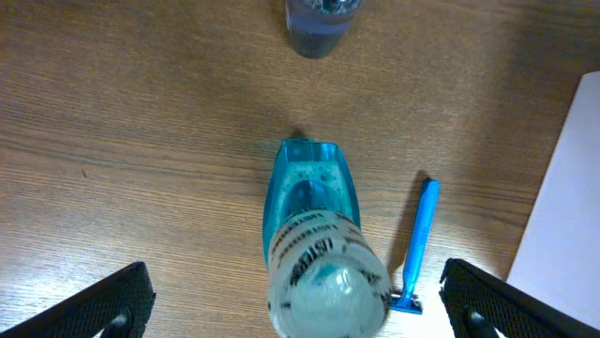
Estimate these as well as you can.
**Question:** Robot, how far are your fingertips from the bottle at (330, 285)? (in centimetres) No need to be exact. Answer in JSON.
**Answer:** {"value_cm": 3}

